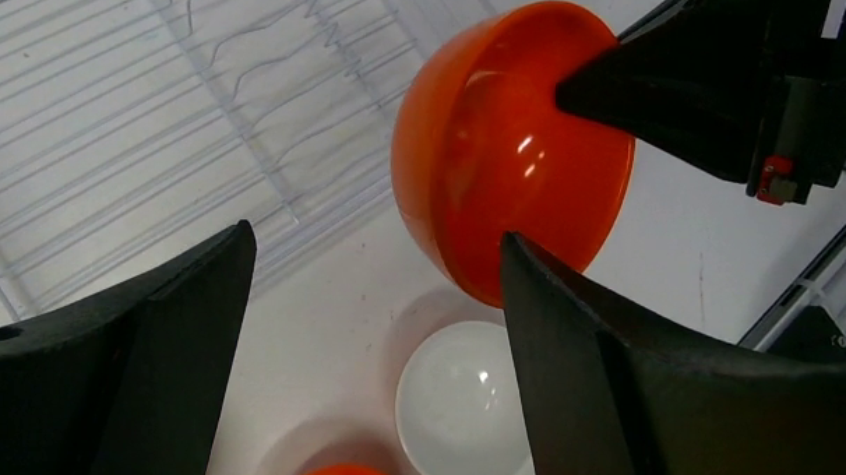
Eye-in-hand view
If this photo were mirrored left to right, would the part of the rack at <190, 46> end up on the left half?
no
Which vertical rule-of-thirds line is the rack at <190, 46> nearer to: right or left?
left
